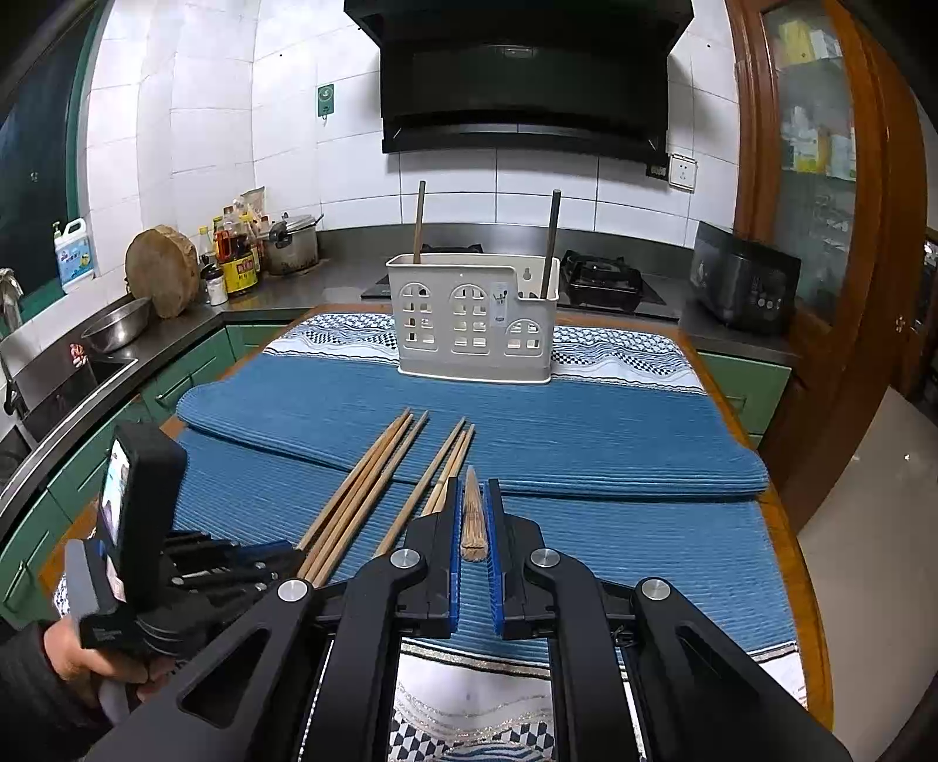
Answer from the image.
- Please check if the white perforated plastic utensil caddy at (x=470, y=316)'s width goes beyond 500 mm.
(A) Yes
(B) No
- B
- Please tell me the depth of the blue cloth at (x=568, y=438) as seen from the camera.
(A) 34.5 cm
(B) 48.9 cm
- A
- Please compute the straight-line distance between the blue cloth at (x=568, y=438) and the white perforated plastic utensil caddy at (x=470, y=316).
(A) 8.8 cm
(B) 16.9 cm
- B
